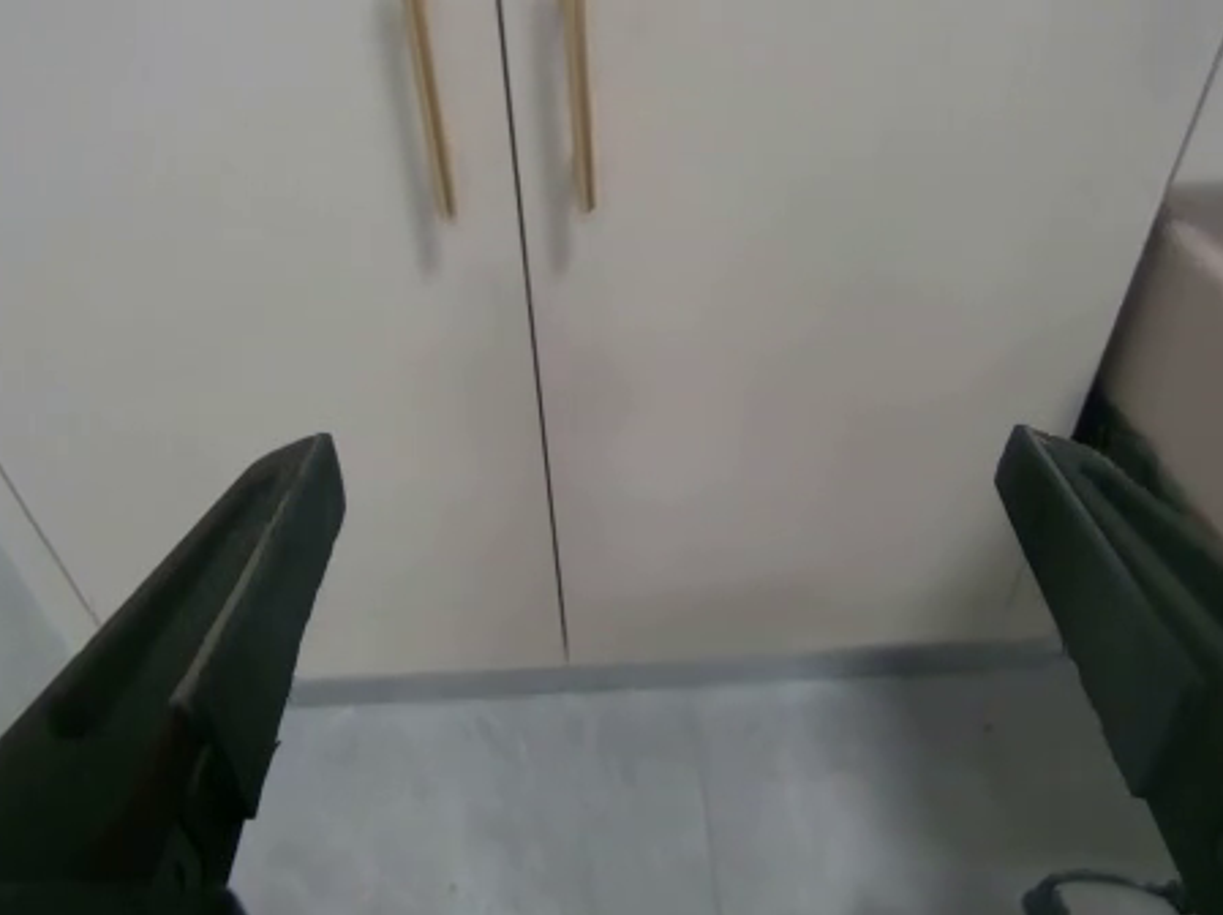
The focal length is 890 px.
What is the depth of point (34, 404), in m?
0.604
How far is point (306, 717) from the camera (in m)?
0.913
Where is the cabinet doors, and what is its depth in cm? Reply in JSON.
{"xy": [834, 325], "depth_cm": 60.9}
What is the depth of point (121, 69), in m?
0.473
